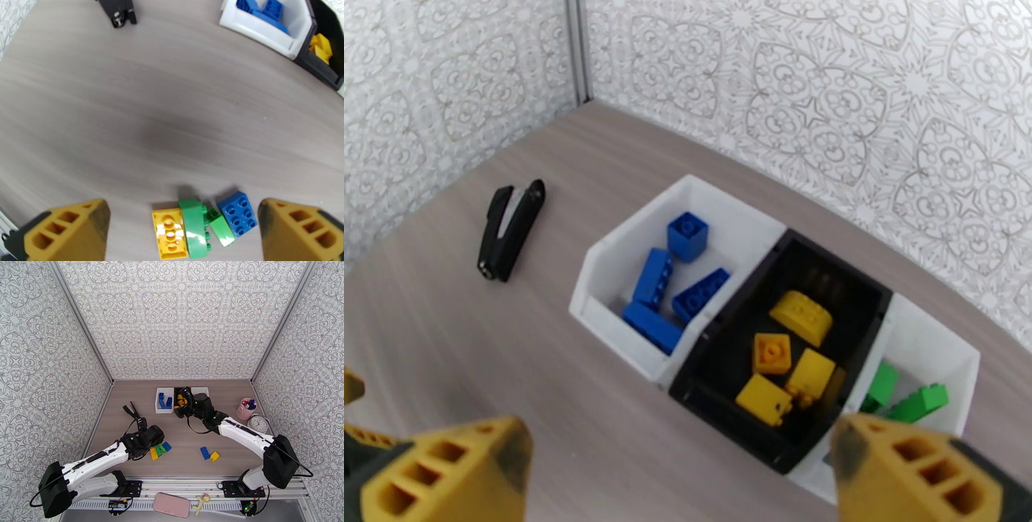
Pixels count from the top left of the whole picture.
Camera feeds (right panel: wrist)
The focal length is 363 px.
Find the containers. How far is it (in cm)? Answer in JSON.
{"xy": [627, 340], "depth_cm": 29.7}
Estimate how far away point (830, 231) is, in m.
0.443
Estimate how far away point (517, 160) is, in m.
0.528
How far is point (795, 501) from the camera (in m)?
0.243
